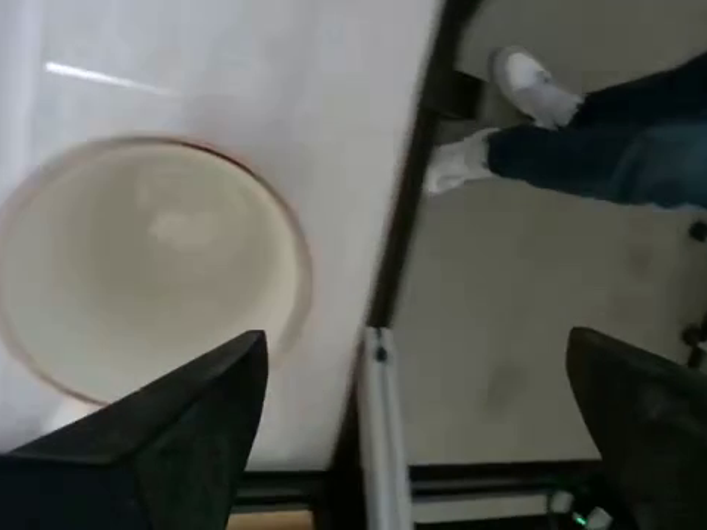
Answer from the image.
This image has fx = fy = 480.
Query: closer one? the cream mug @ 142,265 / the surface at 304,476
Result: The cream mug @ 142,265
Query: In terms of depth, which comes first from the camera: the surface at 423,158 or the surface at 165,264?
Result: The surface at 165,264
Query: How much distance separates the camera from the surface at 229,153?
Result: 0.26 m
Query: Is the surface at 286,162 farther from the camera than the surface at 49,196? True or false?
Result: True
